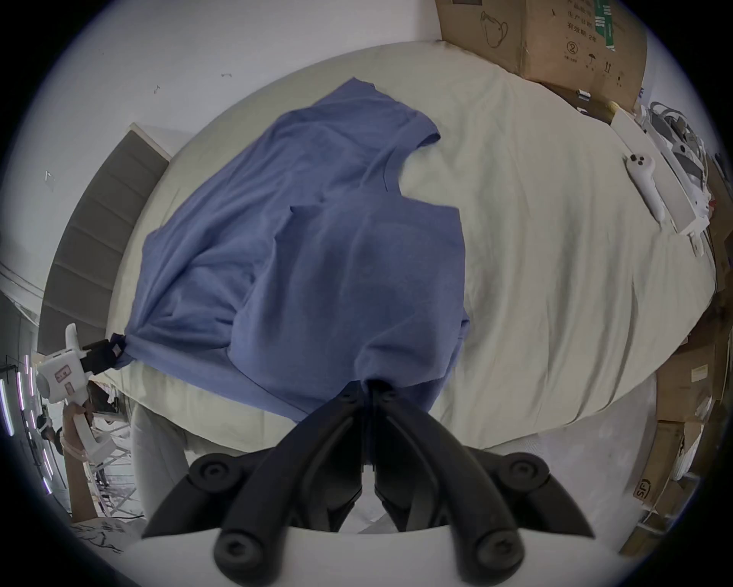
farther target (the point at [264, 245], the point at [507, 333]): The point at [264, 245].
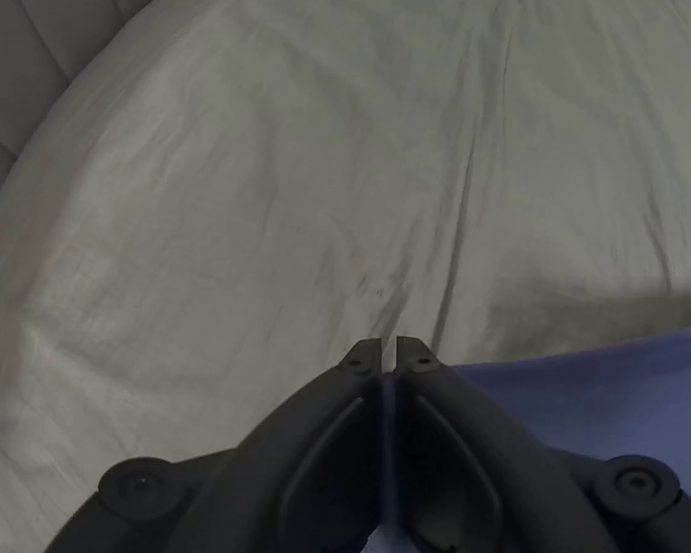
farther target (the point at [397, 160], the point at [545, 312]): The point at [397, 160].
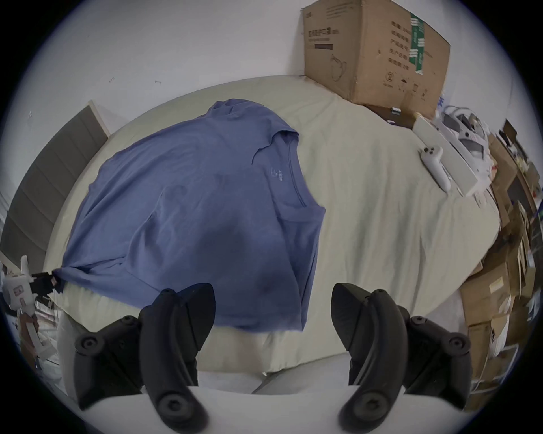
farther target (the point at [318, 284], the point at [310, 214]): The point at [310, 214].
